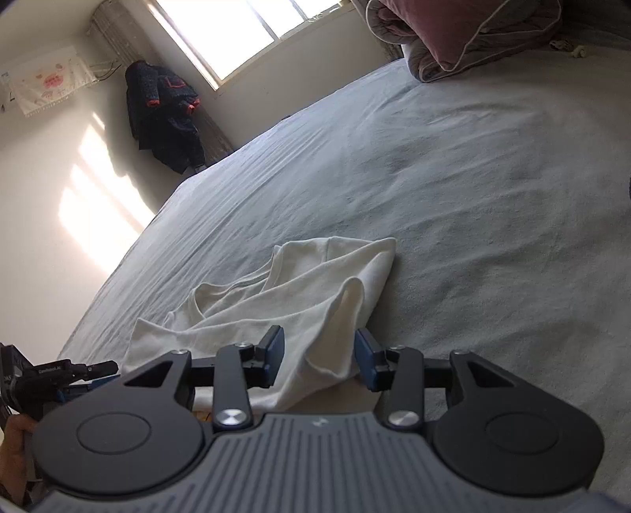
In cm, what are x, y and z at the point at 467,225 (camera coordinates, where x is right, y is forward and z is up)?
(11.4, 20.3, 2.8)

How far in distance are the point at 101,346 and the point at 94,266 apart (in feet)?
4.736

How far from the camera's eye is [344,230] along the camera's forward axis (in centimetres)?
30.1

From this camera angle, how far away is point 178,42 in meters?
1.799

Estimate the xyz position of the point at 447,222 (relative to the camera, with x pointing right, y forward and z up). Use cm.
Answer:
(10.4, 21.8, 3.2)

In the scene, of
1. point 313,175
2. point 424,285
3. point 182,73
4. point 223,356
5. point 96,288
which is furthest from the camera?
point 182,73

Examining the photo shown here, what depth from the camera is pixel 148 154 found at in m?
2.125

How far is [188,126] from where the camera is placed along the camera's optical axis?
2045 mm

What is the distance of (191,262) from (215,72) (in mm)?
2393

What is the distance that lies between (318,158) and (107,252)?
6.191 ft

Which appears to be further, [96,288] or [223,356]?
[96,288]

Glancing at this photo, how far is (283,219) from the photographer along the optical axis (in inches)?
16.23

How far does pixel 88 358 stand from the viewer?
0.547 m

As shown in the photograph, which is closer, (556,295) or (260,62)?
(556,295)

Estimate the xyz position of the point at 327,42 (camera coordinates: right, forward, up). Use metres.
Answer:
(0.072, 1.747, 1.639)

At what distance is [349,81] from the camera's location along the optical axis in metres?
1.925

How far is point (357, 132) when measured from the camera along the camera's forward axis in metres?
0.505

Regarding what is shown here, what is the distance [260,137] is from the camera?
130.5 centimetres

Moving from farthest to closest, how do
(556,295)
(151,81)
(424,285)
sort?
1. (151,81)
2. (424,285)
3. (556,295)

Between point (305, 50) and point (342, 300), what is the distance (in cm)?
232.8

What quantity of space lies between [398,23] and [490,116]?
0.432 metres

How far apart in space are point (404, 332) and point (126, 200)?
2.379 meters

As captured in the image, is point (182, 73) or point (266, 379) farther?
point (182, 73)
